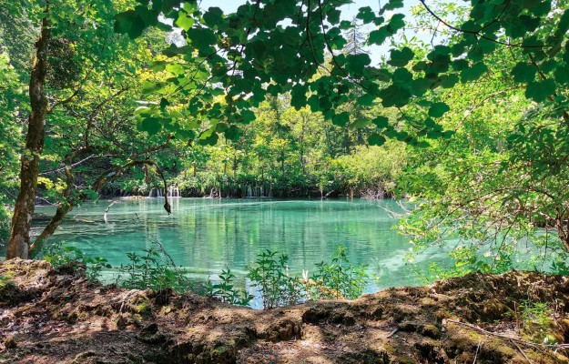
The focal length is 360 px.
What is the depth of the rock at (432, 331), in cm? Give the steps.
Opposite edges: (421, 327), (441, 334)
Physical size ~ 11.3 cm
Apparent size = sqrt((441 - 421)**2 + (334 - 327)**2) = 21 px
Depth = focal length * physical size / apparent size = 360 * 11.3 / 21 = 193.7 cm
